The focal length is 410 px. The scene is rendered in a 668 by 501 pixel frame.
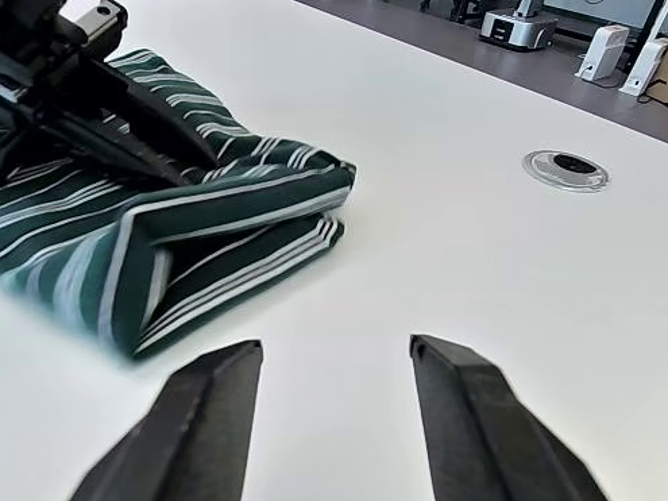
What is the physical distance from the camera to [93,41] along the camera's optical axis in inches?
9.56

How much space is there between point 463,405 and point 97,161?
0.233m

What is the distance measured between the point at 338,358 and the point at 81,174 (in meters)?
0.176

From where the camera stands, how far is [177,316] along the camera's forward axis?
181 mm

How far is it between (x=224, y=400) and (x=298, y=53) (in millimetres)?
485

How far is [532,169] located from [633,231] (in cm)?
8.7

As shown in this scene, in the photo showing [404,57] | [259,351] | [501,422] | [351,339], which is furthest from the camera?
[404,57]

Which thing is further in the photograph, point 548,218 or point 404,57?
point 404,57

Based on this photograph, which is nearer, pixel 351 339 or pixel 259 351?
pixel 259 351

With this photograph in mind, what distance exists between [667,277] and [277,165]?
0.789ft

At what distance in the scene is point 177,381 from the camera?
0.071 meters

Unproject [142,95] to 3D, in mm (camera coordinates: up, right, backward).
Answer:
(85, -106, -245)

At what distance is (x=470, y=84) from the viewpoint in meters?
0.457

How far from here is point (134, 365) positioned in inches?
6.57

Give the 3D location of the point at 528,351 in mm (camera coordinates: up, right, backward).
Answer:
(-48, 92, -185)

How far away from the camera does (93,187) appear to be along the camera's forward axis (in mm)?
230

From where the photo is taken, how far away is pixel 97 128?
224 millimetres

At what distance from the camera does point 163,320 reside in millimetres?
178

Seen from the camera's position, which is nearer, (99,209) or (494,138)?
(99,209)

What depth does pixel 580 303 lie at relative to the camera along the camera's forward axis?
0.211 meters

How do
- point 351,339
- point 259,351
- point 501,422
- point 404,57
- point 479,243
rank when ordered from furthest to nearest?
point 404,57 > point 479,243 > point 351,339 > point 259,351 > point 501,422

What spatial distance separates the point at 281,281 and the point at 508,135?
0.263 m

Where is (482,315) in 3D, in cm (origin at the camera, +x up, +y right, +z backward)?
(-3.3, 7.5, -20.1)
